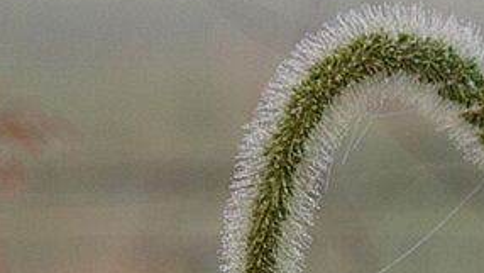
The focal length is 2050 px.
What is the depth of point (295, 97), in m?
0.38
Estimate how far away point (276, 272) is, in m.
0.37
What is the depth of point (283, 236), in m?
0.37
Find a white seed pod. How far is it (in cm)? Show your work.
Pixel: (324, 121)
Opposite edges: (222, 267), (479, 36)
Apparent size = √((479 - 222)² + (267 - 36)²) = 346 px
Real size ≈ 6.3 cm
Depth = focal length × real size / apparent size = 2050 × 6.3 / 346 = 37.3 cm
